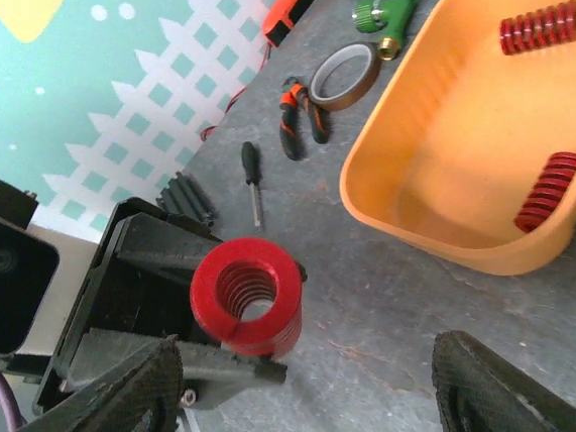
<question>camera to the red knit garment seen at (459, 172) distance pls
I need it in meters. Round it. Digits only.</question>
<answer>Not in the image</answer>
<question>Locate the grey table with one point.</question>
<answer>(396, 314)</answer>
